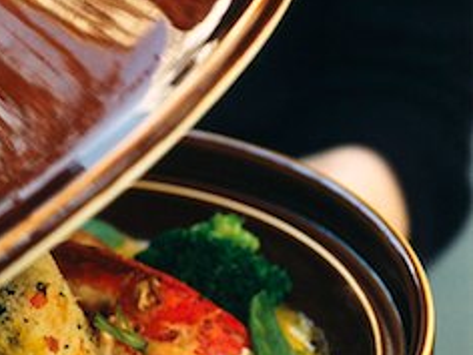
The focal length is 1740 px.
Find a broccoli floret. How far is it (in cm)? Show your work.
Pixel: (219, 261)
Edges: (153, 239), (289, 289)
Size in the image = √((289 − 153)² + (289 − 239)²) = 145 px
True size ≈ 5.2 cm
Distance = focal length × true size / size in the image = 1740 × 5.2 / 145 = 62.4 cm
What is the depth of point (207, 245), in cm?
62.5
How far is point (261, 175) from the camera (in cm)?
65.1
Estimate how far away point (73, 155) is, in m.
0.449
